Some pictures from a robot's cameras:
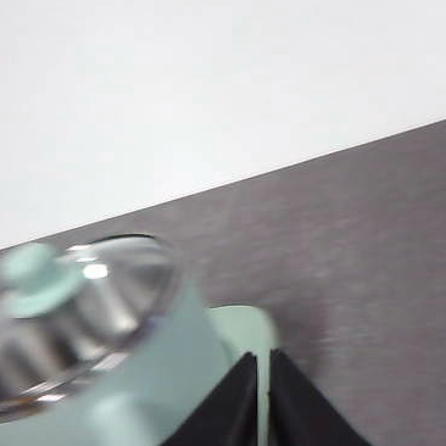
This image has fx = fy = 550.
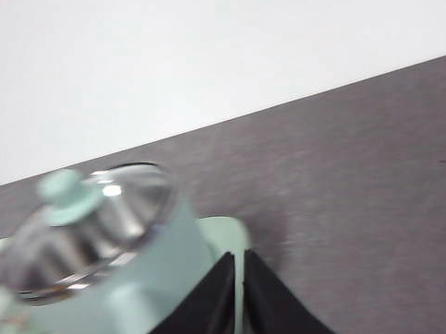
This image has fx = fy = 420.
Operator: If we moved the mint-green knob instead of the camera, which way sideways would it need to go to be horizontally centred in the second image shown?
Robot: right
